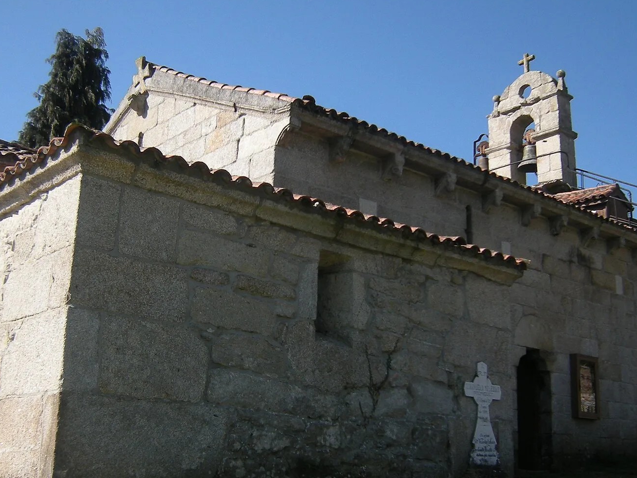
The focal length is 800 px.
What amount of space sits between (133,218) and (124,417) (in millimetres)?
1269

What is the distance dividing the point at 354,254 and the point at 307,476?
1.74m

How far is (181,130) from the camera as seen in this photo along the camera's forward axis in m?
11.0

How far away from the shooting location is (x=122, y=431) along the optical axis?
188 inches

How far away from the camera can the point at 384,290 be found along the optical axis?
6444mm

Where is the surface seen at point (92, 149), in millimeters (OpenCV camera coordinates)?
(-1405, -554, 4898)

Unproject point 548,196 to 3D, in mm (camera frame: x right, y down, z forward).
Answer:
(3370, -616, 11913)

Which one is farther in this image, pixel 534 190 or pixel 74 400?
pixel 534 190

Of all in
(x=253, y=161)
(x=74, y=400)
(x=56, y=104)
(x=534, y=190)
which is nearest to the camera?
(x=74, y=400)

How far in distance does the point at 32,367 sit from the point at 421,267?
131 inches

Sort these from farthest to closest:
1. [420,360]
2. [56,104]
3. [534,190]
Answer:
[56,104], [534,190], [420,360]

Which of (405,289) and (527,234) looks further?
(527,234)

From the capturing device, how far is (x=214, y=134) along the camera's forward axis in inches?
405

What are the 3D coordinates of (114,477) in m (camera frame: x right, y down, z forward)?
(-1.23, 1.44, 4.68)

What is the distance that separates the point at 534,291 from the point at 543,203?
128 cm

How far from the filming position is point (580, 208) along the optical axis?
12.4m

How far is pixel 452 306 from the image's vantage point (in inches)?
273

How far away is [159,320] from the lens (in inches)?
200

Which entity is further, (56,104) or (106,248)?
(56,104)

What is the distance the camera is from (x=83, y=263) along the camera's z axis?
4.82 meters

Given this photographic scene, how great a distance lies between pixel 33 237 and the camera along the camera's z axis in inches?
208

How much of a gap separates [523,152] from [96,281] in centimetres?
1190

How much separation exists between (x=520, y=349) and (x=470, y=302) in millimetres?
4701
